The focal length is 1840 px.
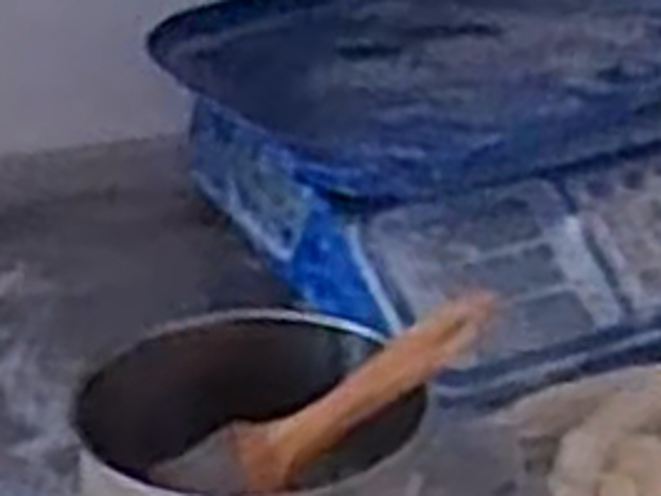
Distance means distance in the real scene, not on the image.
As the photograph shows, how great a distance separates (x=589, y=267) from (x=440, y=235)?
77mm

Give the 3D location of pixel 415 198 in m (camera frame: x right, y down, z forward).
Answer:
(0.043, -0.025, 0.931)

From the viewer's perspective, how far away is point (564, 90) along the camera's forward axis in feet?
3.264

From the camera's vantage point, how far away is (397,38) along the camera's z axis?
103.6 cm

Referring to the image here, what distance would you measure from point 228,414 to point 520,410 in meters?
0.149

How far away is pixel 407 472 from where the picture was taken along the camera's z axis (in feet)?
2.326

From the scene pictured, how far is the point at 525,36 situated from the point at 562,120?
7.3 cm

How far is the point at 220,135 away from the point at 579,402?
29.3cm

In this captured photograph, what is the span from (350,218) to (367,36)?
5.99 inches

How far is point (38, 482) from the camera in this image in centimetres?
84.9

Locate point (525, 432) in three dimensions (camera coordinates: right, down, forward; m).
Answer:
(0.091, 0.086, 0.853)

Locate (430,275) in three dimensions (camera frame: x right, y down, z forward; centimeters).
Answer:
(4.9, 1.3, 90.3)

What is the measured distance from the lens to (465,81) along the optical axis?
99.7cm

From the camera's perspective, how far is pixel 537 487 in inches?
32.57

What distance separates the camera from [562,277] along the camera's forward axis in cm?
91.4

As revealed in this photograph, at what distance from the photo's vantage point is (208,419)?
790 mm

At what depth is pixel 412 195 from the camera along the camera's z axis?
0.931 metres
